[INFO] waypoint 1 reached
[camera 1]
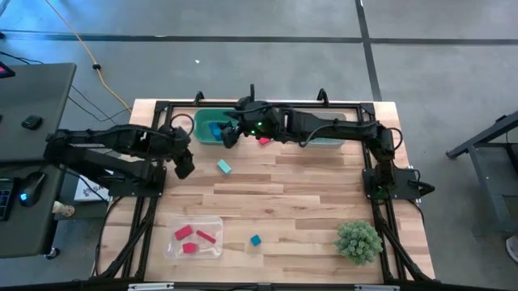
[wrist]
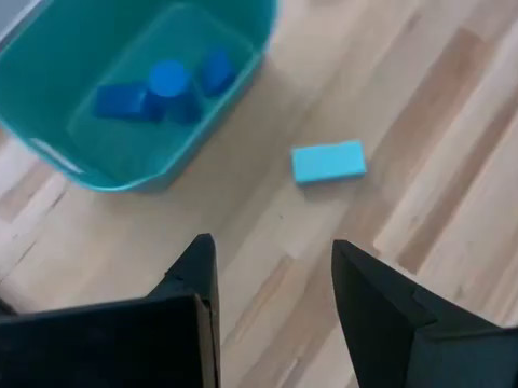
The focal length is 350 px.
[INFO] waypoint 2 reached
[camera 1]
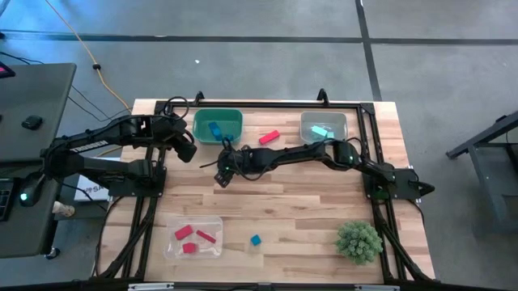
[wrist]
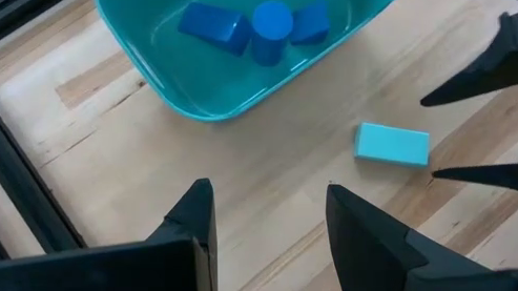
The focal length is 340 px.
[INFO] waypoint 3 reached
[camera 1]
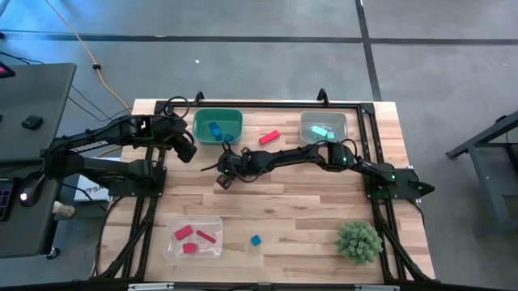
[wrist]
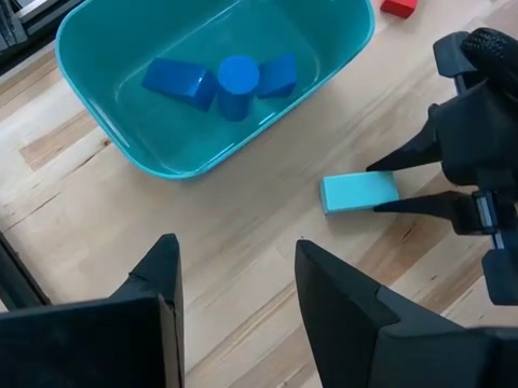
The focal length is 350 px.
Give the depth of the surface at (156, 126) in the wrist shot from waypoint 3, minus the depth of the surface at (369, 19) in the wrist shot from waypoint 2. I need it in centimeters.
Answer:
4.5
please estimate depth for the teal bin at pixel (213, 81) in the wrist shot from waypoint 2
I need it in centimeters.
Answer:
30.7
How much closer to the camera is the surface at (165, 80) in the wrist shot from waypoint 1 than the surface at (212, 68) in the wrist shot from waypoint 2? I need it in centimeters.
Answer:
4.4
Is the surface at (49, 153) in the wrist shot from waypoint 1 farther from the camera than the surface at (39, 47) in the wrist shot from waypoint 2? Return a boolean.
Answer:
False
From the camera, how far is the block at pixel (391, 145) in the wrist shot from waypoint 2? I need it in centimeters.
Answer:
28.9
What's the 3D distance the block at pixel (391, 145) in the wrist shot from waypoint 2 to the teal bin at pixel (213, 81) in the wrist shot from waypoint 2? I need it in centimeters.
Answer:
16.6
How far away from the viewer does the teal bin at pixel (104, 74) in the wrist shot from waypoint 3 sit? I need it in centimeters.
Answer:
28.2
